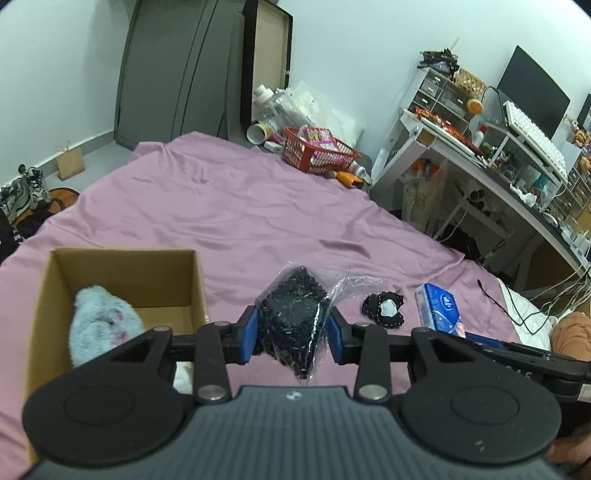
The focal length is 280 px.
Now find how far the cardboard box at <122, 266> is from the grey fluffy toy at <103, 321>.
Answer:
2.4 in.
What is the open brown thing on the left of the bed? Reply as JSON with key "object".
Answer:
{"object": "cardboard box"}
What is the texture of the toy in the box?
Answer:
Soft and fluffy
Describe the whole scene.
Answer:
A bed with a pinkish-purple sheet fills the middle of a room, holding an open box, a clear plastic bag of black material and a red basket. Behind it is a cluttered desk with a monitor and keyboard, and shoes sit on the floor to the left. Dark gripper parts with blue accents fill the bottom of the view.
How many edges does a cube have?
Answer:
Twelve edges
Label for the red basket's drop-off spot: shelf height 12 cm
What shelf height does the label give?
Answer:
The label gives a shelf height of 12 cm.
